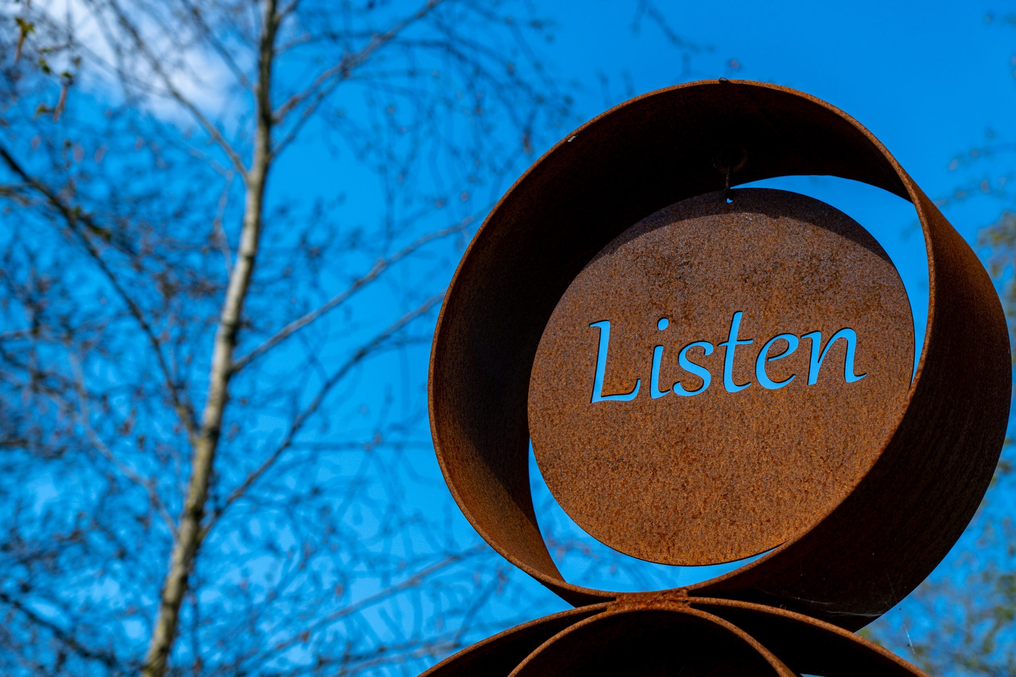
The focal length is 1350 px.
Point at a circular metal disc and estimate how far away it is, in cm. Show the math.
Position in the image: (717, 393)
Edge pixels: (565, 509), (876, 244)
Apparent size = sqrt((876 - 565)**2 + (509 - 244)**2) = 409 px
Actual size ~ 32.8 cm
Depth = focal length * actual size / apparent size = 1350 * 32.8 / 409 = 108.3 cm
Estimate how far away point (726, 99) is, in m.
1.129
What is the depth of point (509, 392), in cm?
126.2
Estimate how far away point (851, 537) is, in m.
0.973
